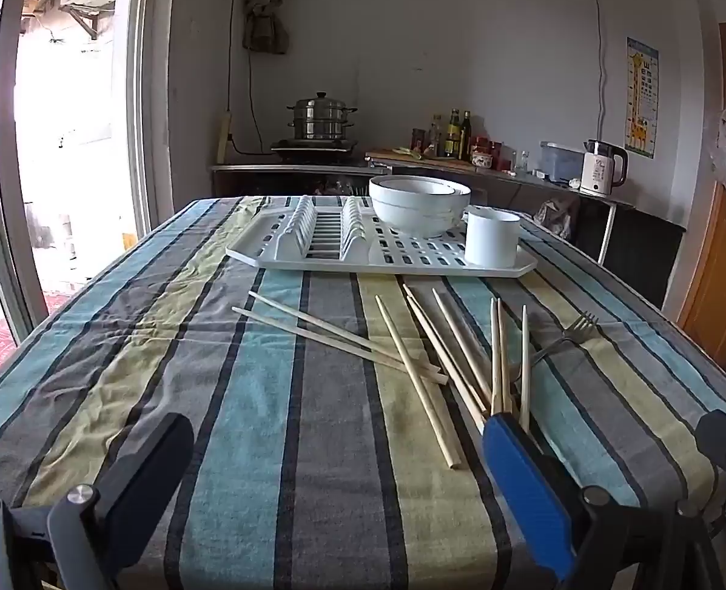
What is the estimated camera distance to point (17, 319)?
0.671m

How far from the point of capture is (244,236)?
0.489m

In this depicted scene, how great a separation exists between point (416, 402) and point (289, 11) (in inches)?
79.45

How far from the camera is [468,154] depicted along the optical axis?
1.695 m

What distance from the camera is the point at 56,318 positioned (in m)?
0.283

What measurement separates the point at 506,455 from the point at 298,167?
1410mm

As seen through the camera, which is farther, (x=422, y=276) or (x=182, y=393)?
(x=422, y=276)

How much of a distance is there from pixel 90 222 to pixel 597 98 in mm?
2938

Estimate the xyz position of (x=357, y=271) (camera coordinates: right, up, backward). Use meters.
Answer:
(-0.006, 0.025, -0.403)

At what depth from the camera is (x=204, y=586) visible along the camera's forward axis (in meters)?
0.114

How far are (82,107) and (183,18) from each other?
56.70 inches

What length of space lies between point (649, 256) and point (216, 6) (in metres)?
2.439

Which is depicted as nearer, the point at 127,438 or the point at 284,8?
the point at 127,438

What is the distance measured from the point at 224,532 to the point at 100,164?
2.355 metres

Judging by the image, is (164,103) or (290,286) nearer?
(290,286)

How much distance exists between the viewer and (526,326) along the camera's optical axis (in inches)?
12.79

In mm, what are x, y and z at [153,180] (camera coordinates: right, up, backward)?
(-757, 431, -1169)

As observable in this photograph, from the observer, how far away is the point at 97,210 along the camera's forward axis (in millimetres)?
1719

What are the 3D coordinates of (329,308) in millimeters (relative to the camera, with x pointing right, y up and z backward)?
(-31, -12, -341)

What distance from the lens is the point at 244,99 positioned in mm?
1562

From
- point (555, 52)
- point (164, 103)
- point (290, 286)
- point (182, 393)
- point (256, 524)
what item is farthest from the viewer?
point (555, 52)

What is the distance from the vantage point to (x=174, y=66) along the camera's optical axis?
1026mm

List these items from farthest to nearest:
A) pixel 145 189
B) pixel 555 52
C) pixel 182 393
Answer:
pixel 555 52 > pixel 145 189 > pixel 182 393
